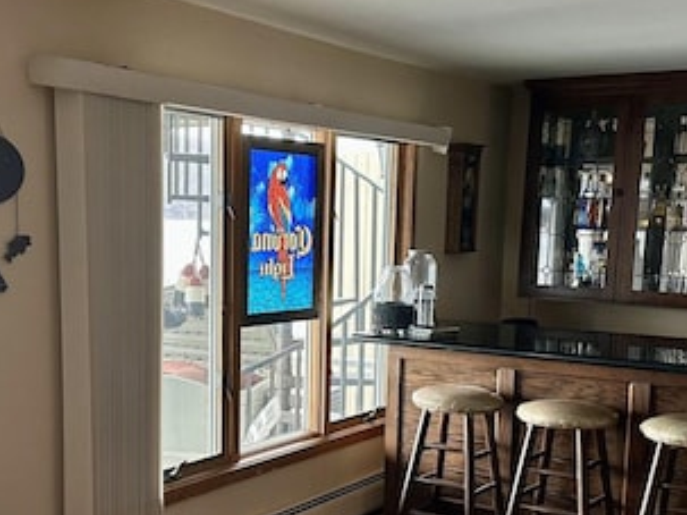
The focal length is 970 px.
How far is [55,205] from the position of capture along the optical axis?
3045 mm

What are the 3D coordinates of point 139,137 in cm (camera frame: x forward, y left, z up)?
(320, 68, 39)

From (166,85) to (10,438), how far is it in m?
1.27

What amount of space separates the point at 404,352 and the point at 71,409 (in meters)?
1.80

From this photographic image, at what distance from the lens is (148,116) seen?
10.6ft

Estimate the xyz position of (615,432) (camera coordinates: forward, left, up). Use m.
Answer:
(3.98, -1.10, -0.72)

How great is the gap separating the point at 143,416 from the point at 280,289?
1.11 metres

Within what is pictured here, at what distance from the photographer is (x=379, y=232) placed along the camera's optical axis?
5.01 m

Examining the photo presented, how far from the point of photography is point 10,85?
114 inches

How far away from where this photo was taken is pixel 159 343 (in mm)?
3327

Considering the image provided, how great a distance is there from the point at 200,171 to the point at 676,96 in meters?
2.70

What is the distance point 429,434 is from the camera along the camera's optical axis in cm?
445

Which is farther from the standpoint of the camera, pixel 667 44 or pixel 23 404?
pixel 667 44

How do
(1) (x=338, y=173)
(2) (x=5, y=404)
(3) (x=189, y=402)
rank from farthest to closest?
(1) (x=338, y=173)
(3) (x=189, y=402)
(2) (x=5, y=404)

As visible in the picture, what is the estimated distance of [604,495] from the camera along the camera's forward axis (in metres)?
3.90

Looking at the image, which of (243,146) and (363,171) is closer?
(243,146)

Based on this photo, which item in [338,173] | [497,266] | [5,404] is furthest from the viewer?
[497,266]

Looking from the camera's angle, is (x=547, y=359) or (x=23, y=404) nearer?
(x=23, y=404)

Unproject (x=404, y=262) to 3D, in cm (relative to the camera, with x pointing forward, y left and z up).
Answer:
(493, -30, -3)

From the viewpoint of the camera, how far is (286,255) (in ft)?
13.9

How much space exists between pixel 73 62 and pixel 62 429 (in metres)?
1.17

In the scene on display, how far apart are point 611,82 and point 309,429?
248cm

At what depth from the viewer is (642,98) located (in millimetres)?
5310
